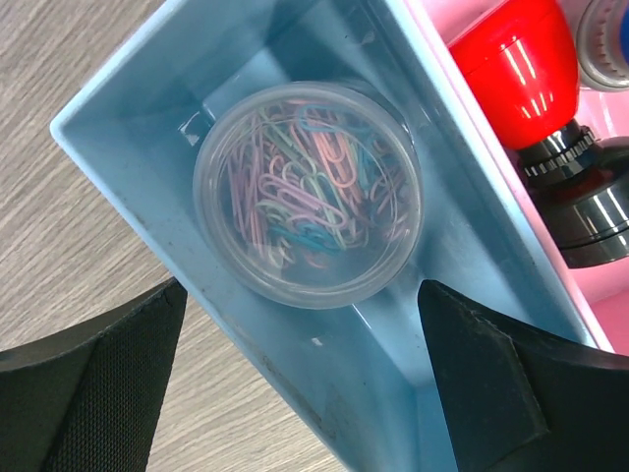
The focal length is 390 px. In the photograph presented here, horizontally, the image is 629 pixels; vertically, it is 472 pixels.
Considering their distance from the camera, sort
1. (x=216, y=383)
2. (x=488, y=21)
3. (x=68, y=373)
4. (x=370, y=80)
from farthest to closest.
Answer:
1. (x=216, y=383)
2. (x=370, y=80)
3. (x=488, y=21)
4. (x=68, y=373)

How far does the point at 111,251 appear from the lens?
6.93 inches

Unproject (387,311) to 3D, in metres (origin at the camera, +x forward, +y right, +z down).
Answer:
(0.171, 0.032, 0.032)

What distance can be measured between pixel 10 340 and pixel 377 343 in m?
0.194

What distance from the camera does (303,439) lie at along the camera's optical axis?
20.6 centimetres

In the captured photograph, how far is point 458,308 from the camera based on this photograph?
0.372 ft

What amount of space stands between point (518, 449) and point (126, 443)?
0.094 meters

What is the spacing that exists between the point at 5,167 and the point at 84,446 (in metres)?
0.143

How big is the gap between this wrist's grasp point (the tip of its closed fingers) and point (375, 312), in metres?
0.041

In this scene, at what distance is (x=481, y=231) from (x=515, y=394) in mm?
81

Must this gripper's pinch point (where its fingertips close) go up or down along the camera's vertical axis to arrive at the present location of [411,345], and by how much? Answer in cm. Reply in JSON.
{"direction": "down", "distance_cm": 3.1}

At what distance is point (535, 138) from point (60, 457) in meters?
0.140

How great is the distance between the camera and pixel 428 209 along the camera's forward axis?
151mm

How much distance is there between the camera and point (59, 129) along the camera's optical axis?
86 millimetres

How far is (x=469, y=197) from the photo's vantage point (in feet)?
0.481

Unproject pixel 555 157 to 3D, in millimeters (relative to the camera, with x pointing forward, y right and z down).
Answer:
(113, 71, -24)

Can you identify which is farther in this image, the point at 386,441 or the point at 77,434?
the point at 386,441

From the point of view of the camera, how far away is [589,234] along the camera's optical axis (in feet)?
0.365

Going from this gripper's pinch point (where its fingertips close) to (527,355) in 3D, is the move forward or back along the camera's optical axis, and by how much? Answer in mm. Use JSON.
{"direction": "back", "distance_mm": 70}

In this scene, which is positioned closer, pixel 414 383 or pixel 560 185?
pixel 560 185

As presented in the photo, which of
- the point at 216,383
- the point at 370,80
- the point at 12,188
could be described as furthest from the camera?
the point at 216,383

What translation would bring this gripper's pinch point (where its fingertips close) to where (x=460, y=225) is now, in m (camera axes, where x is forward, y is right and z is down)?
(0.003, 0.061, -0.023)

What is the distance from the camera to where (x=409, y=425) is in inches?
6.45

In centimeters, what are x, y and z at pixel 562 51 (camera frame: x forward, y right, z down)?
(10.5, 6.8, -5.1)

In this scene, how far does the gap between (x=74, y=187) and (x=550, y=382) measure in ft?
0.600

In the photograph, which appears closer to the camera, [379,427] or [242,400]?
[379,427]

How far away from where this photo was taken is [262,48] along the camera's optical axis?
135 millimetres
